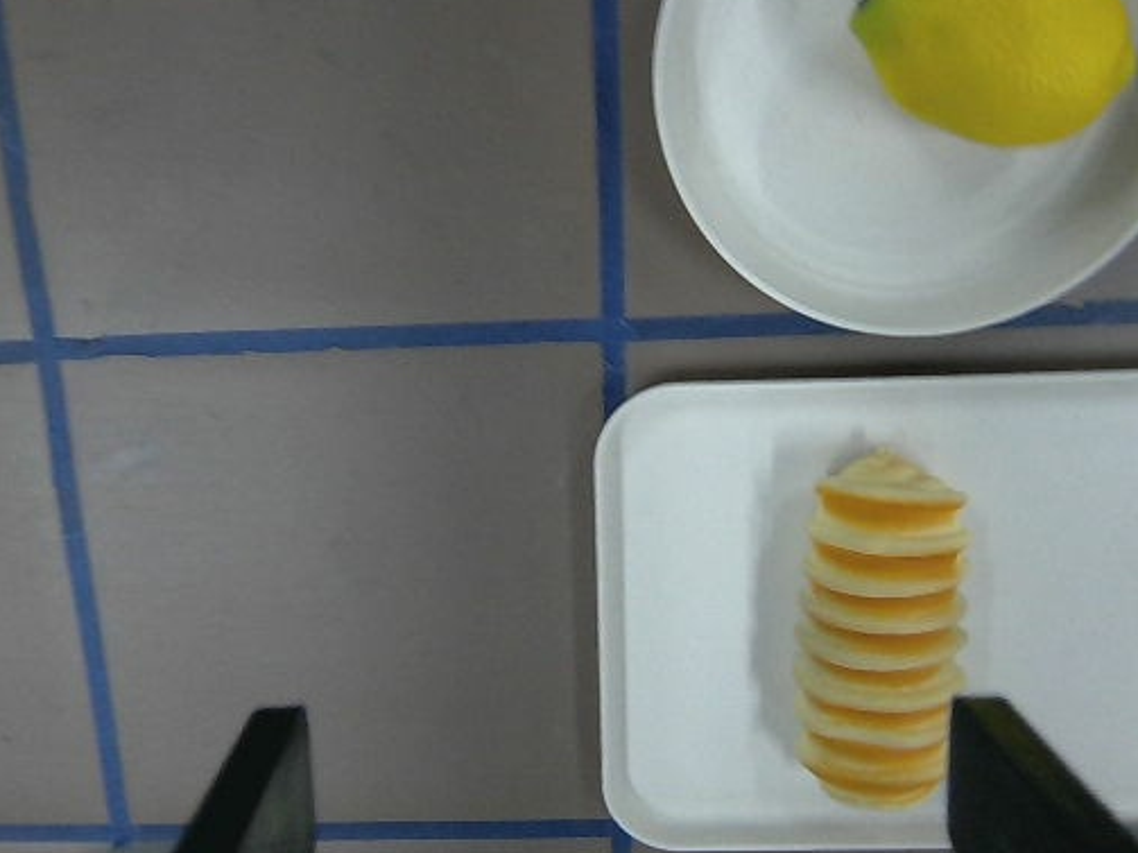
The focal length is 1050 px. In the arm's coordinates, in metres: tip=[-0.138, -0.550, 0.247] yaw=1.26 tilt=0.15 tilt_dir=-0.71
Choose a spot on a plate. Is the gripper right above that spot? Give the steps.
Plate: at (881, 222)
Spot straight below the gripper: (617, 348)
Error right in the image ~ 0.096 m
Error up in the image ~ 0.049 m
Image right, in the arm's axes = (cos(yaw), sin(yaw)) = (cos(1.26), sin(1.26)) = (0.306, 0.952)
Image up, in the arm's axes = (-sin(yaw), cos(yaw)) = (-0.952, 0.306)
Move = error right * image right + error up * image up = 0.096 * (0.306, 0.952) + 0.049 * (-0.952, 0.306) = (-0.017, 0.106) m
Target = tip + move = (-0.138, -0.550) + (-0.017, 0.106) = (-0.155, -0.444) m
Length of the move = sqrt((-0.017)**2 + 0.106**2) = 0.107 m
Lined up (within 0.02 m)? 0.107 >= 0.02, so no
